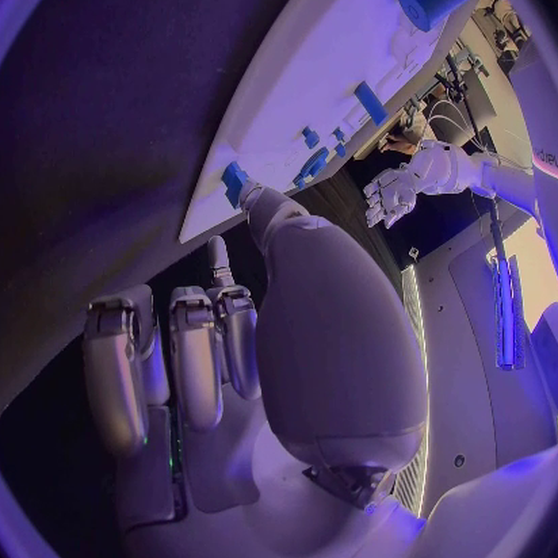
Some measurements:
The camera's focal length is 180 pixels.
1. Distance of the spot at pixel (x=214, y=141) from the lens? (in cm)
10
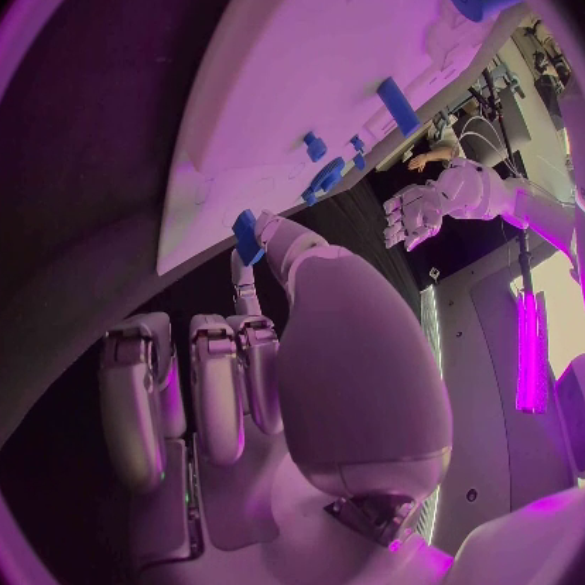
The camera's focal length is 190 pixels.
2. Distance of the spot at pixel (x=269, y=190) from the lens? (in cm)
19
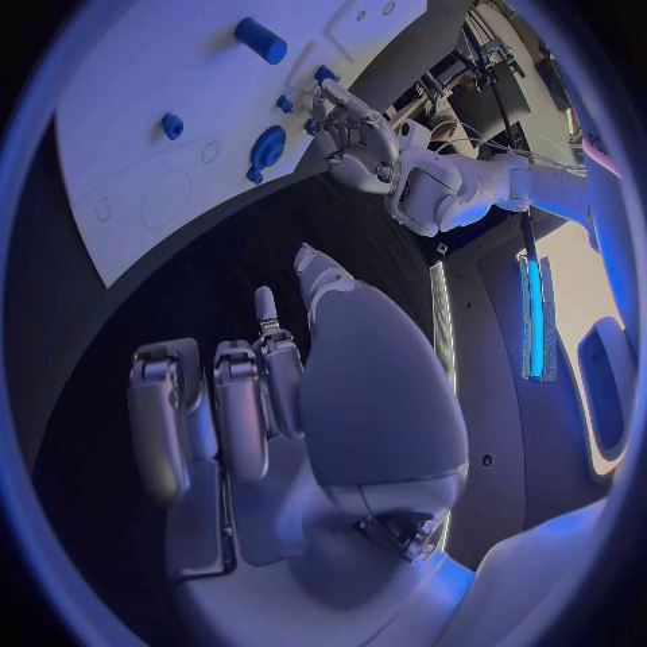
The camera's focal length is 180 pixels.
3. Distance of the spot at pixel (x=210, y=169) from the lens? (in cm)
16
